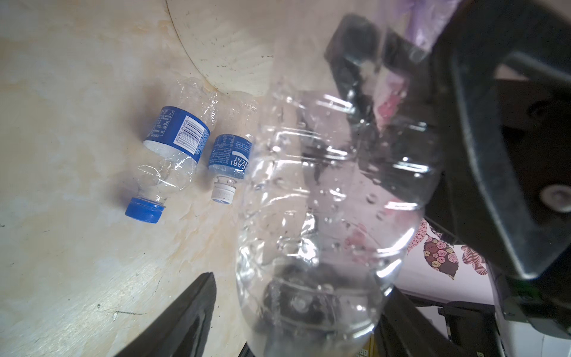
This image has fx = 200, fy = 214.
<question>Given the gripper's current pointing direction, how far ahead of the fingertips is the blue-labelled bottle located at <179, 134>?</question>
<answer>14.4 cm</answer>
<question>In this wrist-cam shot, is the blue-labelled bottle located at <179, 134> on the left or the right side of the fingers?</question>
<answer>left</answer>
